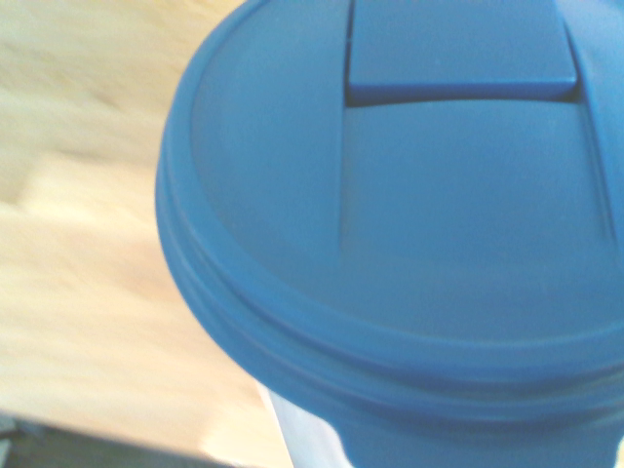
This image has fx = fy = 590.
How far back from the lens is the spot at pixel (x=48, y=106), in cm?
50

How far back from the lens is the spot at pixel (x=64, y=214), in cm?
46

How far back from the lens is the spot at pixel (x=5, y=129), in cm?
49

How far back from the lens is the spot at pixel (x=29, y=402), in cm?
41

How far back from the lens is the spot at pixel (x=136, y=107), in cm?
48

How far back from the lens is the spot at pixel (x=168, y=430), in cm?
40

